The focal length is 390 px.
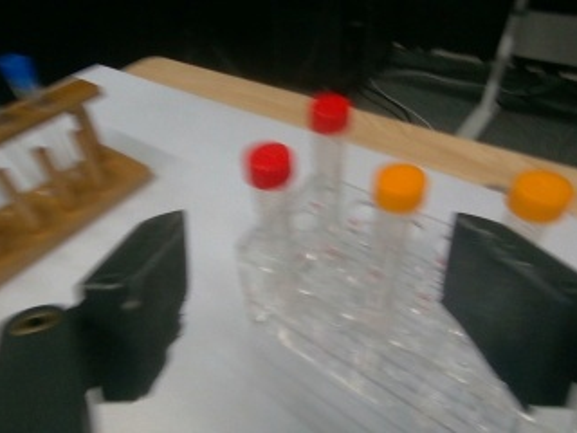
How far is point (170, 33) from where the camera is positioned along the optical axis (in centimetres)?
142.3

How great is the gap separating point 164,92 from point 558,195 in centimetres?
45.0

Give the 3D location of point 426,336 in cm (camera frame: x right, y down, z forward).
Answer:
(5.7, 4.9, 16.3)

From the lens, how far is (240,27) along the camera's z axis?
1.458 m

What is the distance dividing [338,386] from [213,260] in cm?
12.4

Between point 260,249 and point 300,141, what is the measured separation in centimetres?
22.0

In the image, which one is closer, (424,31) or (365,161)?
(365,161)

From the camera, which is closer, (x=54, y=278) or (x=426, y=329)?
(x=426, y=329)

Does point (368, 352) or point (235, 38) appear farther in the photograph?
point (235, 38)

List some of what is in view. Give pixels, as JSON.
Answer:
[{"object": "clear rack", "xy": [343, 302]}]

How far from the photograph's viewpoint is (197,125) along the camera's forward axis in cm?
42.6

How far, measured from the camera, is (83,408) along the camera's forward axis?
0.047m

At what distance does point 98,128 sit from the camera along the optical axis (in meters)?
0.431

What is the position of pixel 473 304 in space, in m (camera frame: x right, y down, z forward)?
(0.040, 0.019, 0.085)

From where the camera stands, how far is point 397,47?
6.775 feet

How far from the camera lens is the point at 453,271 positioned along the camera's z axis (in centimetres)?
9.2

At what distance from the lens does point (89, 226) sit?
318 mm

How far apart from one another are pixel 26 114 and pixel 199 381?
0.232 meters
